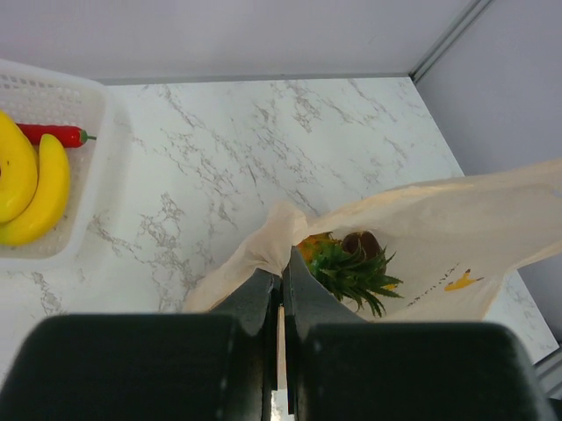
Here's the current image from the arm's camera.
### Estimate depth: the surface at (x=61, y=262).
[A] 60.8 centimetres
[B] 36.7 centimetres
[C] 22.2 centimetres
B

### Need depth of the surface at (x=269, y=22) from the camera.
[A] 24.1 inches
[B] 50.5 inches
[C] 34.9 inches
A

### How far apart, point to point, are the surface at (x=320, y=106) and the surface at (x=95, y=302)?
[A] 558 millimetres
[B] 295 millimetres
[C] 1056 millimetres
A

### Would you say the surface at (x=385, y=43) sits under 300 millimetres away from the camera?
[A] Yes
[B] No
B

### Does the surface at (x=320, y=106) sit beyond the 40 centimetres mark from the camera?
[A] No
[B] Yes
B

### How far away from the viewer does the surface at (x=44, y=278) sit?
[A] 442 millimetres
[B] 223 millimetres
A

